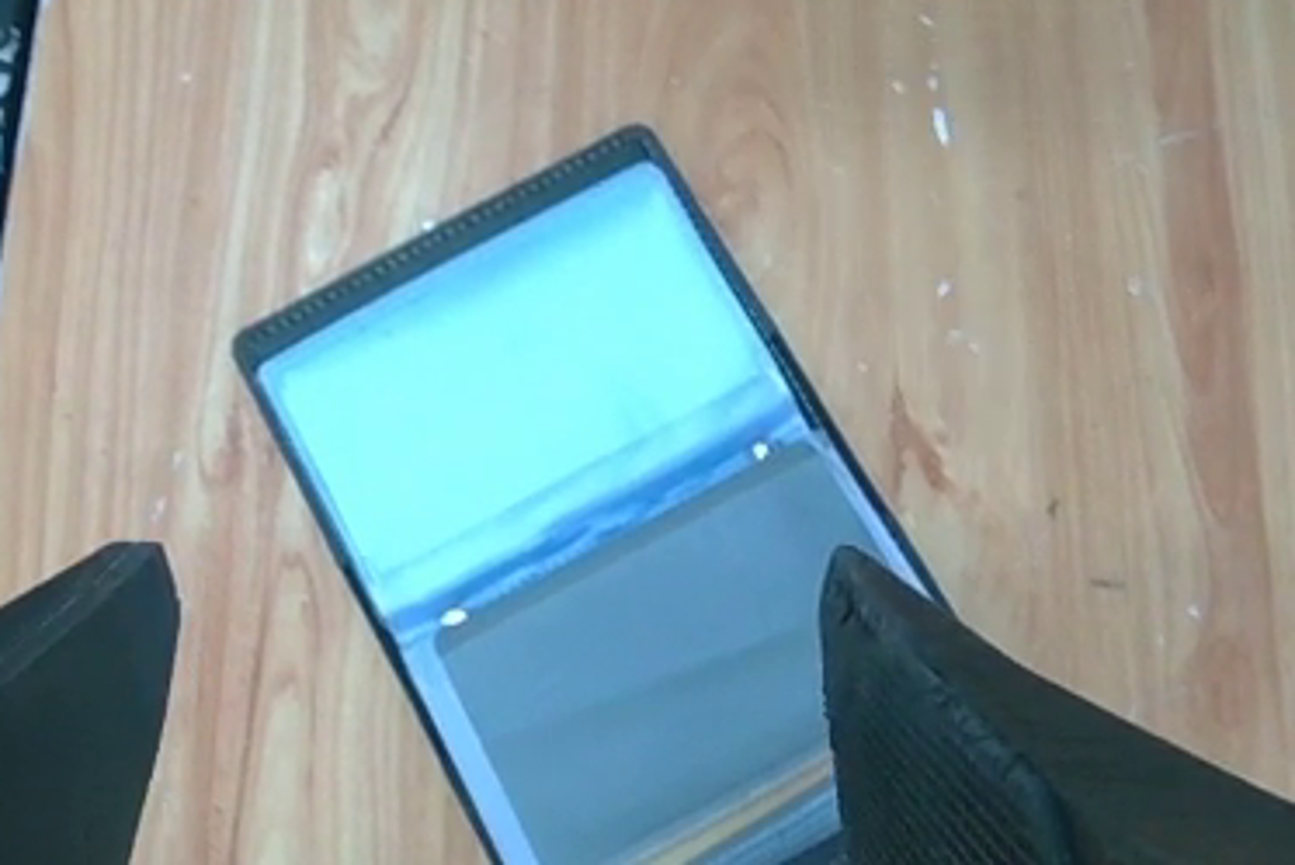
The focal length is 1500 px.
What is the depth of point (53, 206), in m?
0.340
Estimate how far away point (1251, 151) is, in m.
0.324
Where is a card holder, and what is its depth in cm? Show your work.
Pixel: (567, 453)
Edge pixels: (421, 719), (869, 489)
Size in pixels = sqrt((869 - 421)**2 + (719 - 489)**2) = 504 px
True size ~ 9.8 cm
Distance = focal length * true size / size in pixels = 1500 * 9.8 / 504 = 29.2 cm
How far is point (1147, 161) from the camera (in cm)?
32.5
